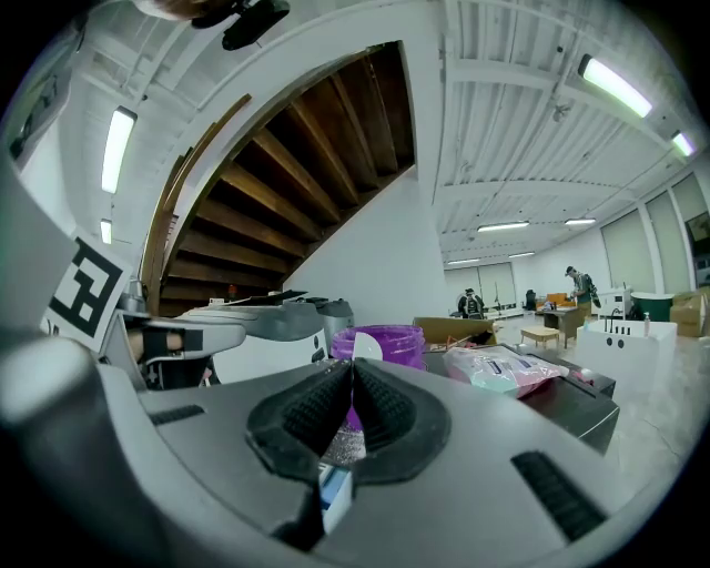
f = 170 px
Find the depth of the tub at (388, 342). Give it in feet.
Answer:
0.7 ft
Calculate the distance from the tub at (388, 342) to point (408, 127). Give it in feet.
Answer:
5.9 ft
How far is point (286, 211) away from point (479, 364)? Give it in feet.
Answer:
4.7 ft
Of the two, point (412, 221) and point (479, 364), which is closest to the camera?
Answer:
point (479, 364)
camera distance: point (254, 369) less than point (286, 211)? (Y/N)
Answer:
Y
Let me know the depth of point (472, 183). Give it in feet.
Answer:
6.4 ft
